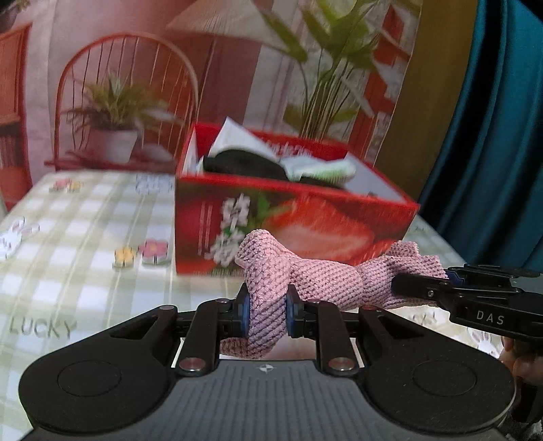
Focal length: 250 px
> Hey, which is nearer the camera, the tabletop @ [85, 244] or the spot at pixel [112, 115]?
the tabletop @ [85, 244]
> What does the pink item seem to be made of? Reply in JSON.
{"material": "fabric"}
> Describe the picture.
A black gripper holds a bunched pink cloth over a table with a pale patterned covering, in front of an open red box with black and white items inside, with potted plants and a chair in the background.
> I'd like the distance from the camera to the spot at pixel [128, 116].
484 millimeters
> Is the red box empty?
No, it has things inside.
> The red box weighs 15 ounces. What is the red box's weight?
15 ounces
